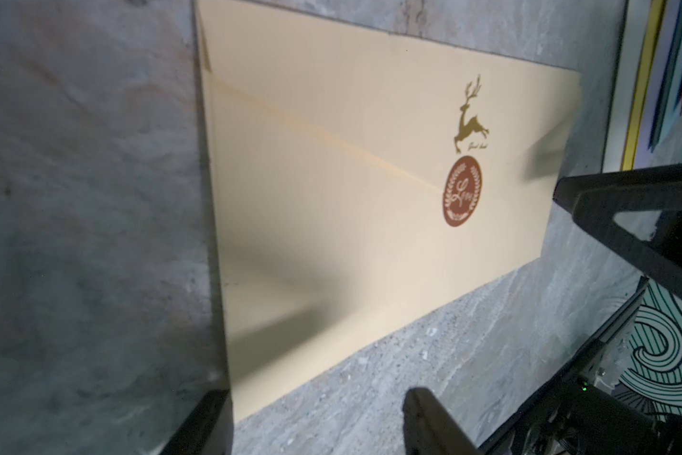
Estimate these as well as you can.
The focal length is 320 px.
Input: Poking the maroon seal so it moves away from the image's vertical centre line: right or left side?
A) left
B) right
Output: A
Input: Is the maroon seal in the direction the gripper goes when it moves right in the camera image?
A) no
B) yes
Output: B
